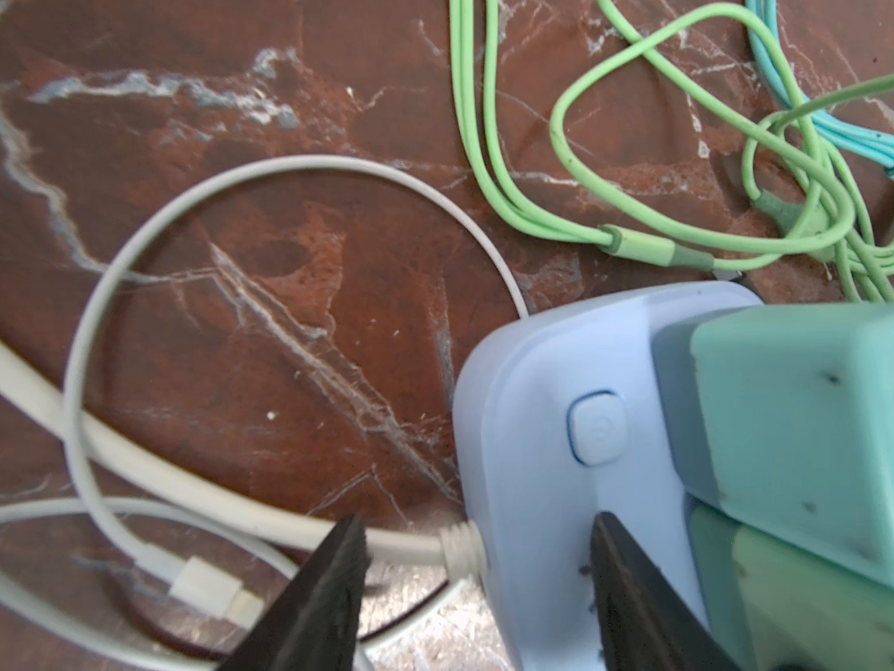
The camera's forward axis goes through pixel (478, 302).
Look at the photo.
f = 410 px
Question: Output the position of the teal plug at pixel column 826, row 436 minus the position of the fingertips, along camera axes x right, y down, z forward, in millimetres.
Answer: (58, -30, -27)

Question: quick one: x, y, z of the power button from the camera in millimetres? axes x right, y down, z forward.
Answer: (29, 24, 97)

